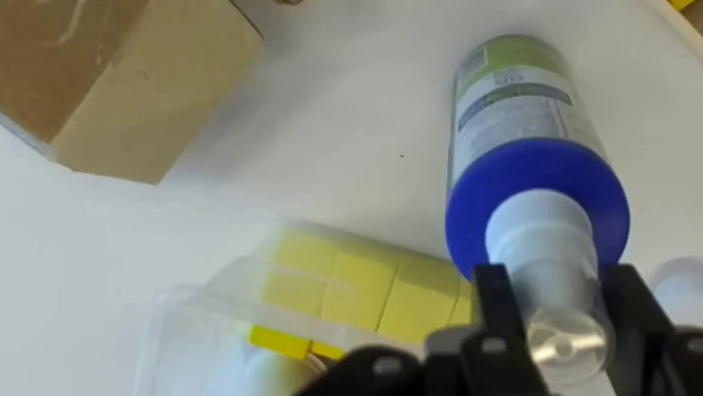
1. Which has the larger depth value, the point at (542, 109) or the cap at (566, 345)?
point at (542, 109)
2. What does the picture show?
A robot gripper is at the top of a bottle on a white surface, near a brown box and a clear container with yellow items.
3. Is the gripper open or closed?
Partly open, around the bottle's top
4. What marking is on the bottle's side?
A printed label with text
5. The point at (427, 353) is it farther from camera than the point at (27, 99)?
No
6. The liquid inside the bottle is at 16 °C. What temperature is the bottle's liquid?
The bottle's liquid is at 16 °C.
